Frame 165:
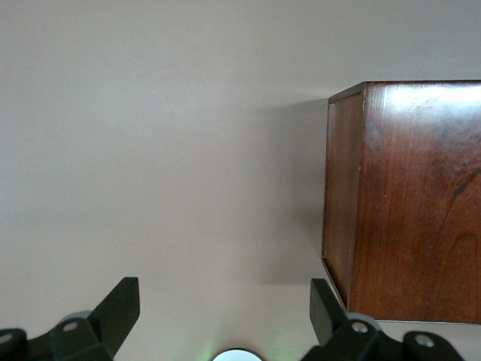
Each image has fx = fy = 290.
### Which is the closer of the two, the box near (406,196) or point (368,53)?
The box near (406,196), I think.

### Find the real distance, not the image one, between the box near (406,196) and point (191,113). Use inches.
Around 16.6 inches.

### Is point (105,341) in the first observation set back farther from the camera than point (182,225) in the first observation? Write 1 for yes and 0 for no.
0

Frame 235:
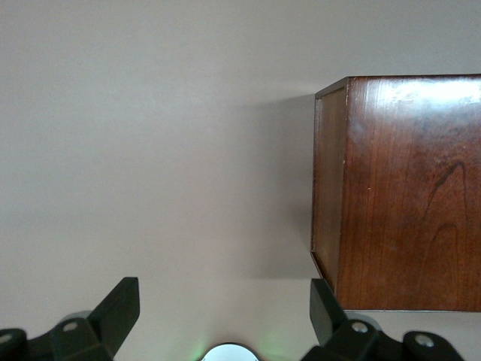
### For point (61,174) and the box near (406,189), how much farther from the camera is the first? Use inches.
About 9.2 inches further away.

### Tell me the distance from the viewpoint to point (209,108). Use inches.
Roughly 23.6 inches from the viewpoint.

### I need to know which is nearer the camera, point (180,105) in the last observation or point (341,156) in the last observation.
The closer one is point (341,156) in the last observation.

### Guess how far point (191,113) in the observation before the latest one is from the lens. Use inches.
Somewhere near 23.6 inches.

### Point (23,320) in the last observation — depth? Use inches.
Around 27.9 inches.

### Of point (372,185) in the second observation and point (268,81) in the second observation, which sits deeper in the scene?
The farther one is point (268,81) in the second observation.

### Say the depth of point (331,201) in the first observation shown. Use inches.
I'd estimate 22.1 inches.

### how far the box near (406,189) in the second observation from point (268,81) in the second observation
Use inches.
That's roughly 13.0 inches.

